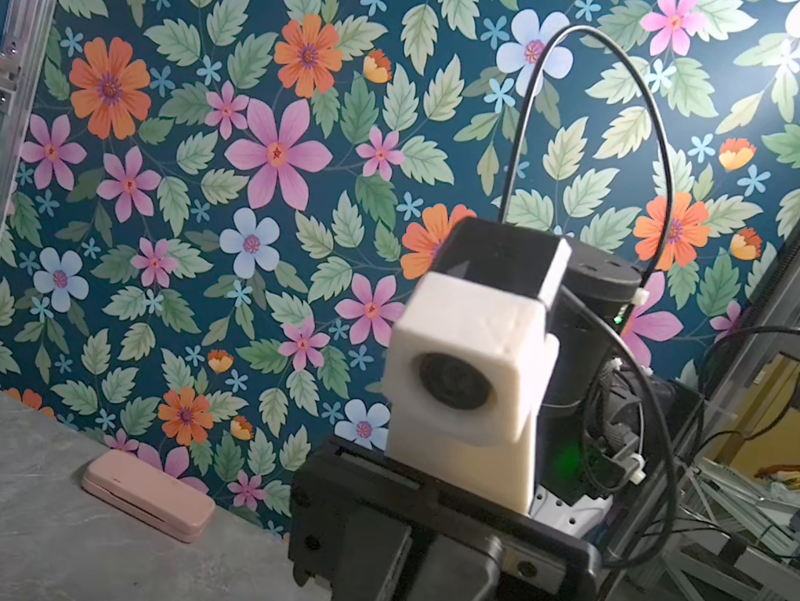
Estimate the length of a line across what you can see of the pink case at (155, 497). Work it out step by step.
Actual size ≈ 16.5 cm
Endpoints: (91, 463), (206, 525)
Size in pixels = √((206 − 91)² + (525 − 463)²) = 131 px
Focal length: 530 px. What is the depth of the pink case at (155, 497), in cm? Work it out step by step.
Distance from the camera = focal length × actual size / size in pixels = 530 × 16.5 / 131 = 66.8 cm
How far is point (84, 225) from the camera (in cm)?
76.9
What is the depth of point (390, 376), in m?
0.137
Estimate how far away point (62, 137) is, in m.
0.744
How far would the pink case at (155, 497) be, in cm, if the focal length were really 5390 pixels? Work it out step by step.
Distance from the camera = focal length × actual size / size in pixels = 5390 × 16.5 / 131 = 678.9 cm
